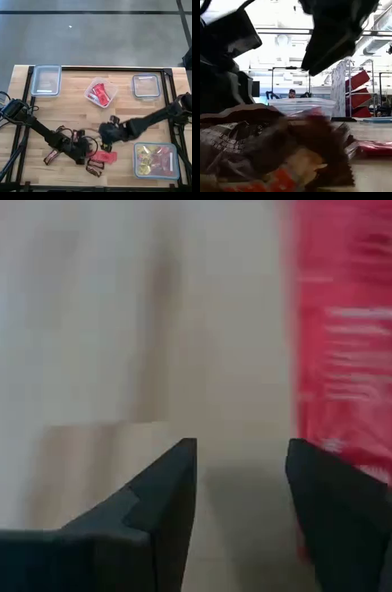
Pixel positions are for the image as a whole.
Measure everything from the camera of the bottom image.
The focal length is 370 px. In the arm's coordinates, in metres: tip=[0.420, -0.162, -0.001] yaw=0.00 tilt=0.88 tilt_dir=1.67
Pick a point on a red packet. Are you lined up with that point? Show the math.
Red packet: pixel (371, 354)
Spot straight below the gripper: (243, 458)
Gap right in the image ≈ 0.042 m
Gap up in the image ≈ 0.031 m
Image right, in the arm's axes = (cos(yaw), sin(yaw)) = (cos(0.00), sin(0.00)) = (1.000, 0.000)
Image up, in the arm's axes = (-sin(yaw), cos(yaw)) = (0.000, 1.000)
Move = gap right · image right + gap up · image up = 0.042 · (1.000, 0.000) + 0.031 · (0.000, 1.000) = (0.042, 0.031) m
New position = tip + move = (0.420, -0.162) + (0.042, 0.031) = (0.462, -0.131) m
Length of the move = √(0.042² + 0.031²) = 0.052 m
Lined up (within 0.02 m)? 0.052 ≥ 0.02, so no
